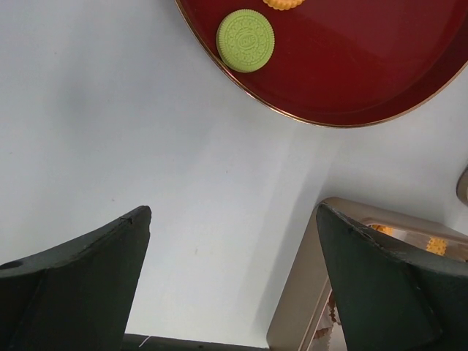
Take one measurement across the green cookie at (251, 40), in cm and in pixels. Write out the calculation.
Real size ≈ 4.5 cm
Opposite edges: (216, 40), (274, 40)
Size in pixels = 274 - 216 = 58 px
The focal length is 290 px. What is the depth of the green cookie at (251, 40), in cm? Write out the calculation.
Depth = focal length · real size / size in pixels = 290 · 4.5 / 58 = 22.5 cm
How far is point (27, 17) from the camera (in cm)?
18.6
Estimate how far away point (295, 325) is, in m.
0.259
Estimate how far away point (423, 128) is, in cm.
28.6
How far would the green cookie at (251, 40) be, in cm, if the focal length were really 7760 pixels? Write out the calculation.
Depth = focal length · real size / size in pixels = 7760 · 4.5 / 58 = 602.1 cm
